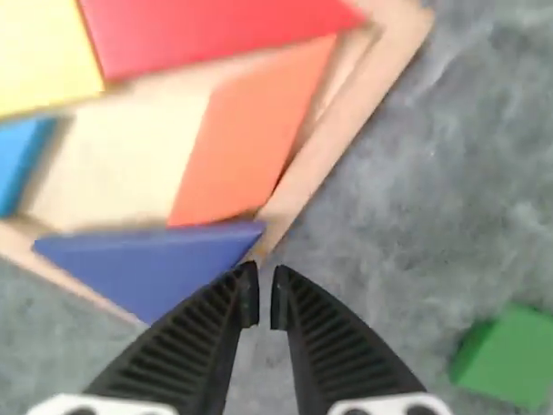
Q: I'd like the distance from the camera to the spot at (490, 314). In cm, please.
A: 15cm
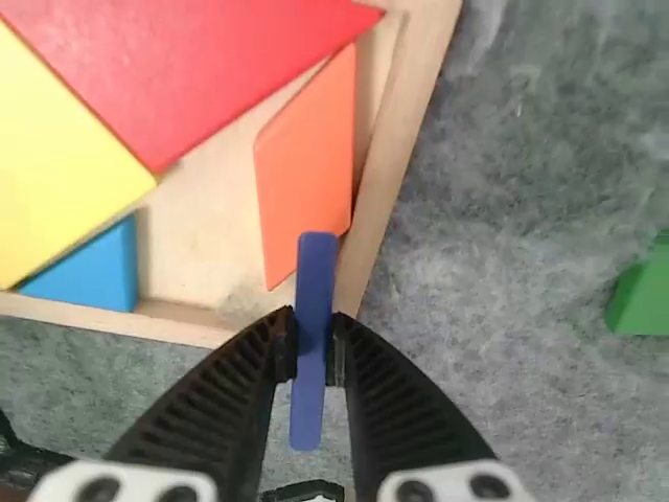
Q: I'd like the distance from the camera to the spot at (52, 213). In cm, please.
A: 14cm
